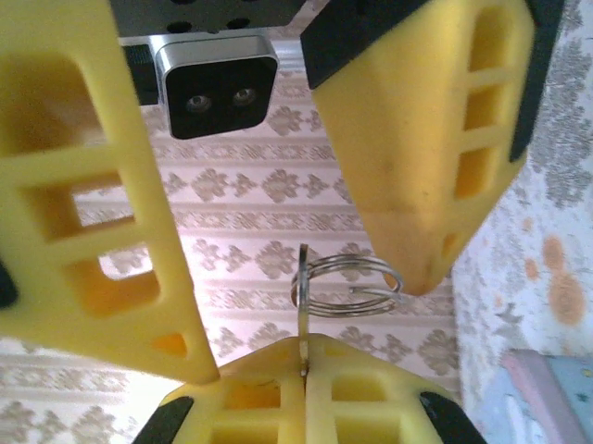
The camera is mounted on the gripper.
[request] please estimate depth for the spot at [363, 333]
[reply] Around 58.2 centimeters
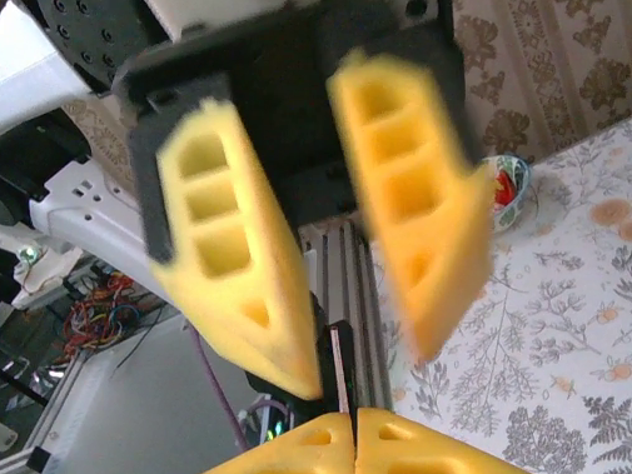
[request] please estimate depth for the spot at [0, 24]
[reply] Around 26.0 centimeters
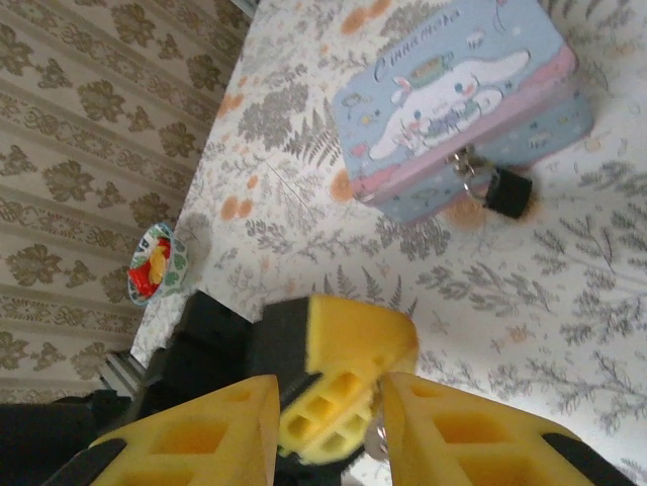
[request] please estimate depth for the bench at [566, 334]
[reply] Around 26.2 centimeters
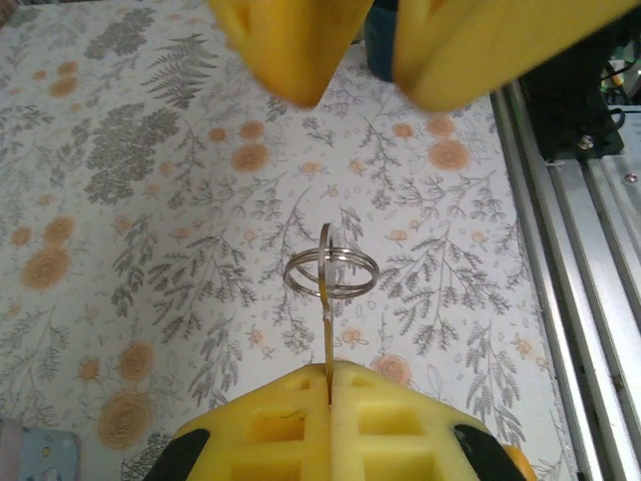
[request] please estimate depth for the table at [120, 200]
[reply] Around 39.7 centimeters
